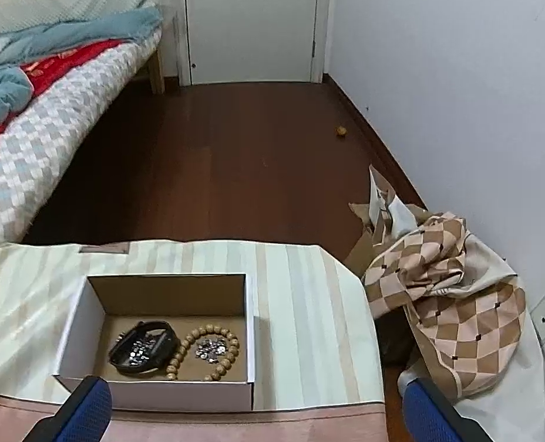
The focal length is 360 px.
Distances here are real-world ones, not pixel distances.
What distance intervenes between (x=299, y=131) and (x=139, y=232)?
93.8 centimetres

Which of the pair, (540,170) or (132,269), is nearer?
(132,269)

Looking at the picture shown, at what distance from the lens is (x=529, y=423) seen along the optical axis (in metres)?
0.488

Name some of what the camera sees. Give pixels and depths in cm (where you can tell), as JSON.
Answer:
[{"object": "dark bracelet", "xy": [141, 342]}, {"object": "wooden bead bracelet", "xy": [208, 351]}, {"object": "box", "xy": [165, 395], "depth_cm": 27.6}]

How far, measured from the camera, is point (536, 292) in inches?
25.51

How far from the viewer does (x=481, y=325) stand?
2.085 ft

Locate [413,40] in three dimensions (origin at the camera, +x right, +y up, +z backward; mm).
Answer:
(507, 676, -1134)

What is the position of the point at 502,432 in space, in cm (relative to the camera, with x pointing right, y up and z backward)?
(43.8, -37.0, -48.6)

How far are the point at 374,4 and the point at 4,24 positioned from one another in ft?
6.899

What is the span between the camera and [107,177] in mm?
1382

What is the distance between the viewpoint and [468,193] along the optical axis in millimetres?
937

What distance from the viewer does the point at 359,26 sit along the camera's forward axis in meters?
1.606

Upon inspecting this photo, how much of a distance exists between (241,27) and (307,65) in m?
0.503

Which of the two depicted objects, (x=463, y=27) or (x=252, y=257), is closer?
(x=252, y=257)

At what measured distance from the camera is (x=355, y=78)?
1.804m

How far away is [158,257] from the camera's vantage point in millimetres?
448

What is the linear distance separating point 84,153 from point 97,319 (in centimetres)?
144.0

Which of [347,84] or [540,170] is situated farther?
[347,84]
